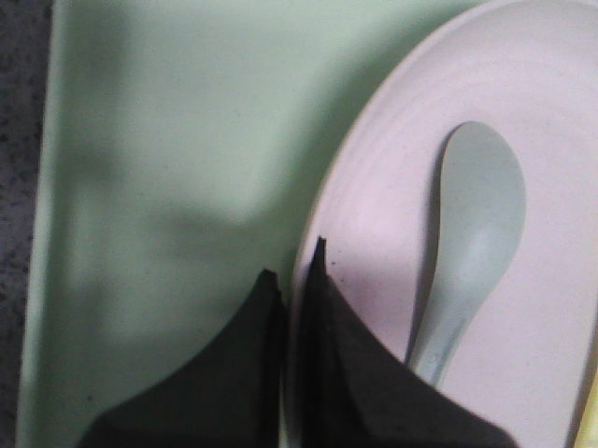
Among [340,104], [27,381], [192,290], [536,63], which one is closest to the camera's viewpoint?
[27,381]

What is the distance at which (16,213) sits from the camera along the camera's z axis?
0.104 metres

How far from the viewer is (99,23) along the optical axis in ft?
0.359

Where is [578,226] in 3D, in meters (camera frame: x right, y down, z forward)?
(0.122, 0.010, 0.202)

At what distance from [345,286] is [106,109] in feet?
0.289

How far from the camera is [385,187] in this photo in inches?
6.15

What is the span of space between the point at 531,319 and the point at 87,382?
169 mm

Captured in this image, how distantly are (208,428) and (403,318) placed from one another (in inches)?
4.65

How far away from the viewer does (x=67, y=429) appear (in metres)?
0.107

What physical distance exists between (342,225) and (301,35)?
0.060 meters

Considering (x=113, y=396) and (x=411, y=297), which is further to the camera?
(x=411, y=297)

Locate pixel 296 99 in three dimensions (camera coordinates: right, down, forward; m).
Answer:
(-0.001, -0.032, 0.139)

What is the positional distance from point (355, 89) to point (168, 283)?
84 millimetres

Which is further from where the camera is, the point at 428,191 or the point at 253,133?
the point at 428,191

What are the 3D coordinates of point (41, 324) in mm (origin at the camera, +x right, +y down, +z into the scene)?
(-56, 26, 100)

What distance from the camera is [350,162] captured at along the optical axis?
14.1 cm

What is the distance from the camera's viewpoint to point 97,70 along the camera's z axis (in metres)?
0.109

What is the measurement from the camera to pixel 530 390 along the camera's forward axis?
19.1cm

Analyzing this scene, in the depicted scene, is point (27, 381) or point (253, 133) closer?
point (27, 381)

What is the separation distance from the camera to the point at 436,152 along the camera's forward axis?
0.546ft

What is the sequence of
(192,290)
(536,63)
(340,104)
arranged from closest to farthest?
(192,290), (340,104), (536,63)

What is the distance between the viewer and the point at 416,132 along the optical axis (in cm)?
16.1

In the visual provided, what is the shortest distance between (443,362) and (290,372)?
81mm
